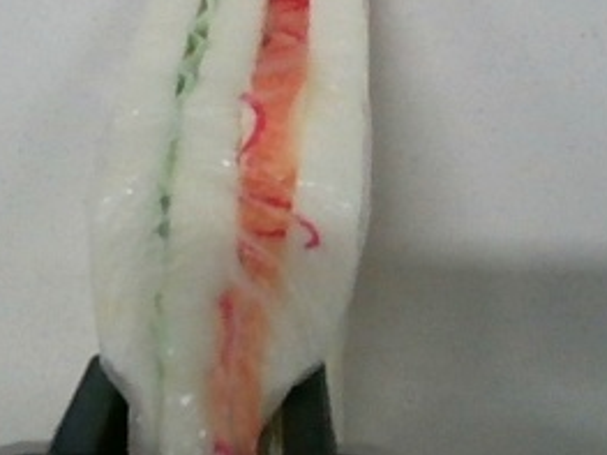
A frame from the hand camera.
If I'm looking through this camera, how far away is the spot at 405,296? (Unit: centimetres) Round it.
about 22 cm
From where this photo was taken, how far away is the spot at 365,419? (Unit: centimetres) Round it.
about 23 cm
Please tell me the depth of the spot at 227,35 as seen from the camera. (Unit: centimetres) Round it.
about 17 cm
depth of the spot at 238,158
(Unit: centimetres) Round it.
about 16 cm
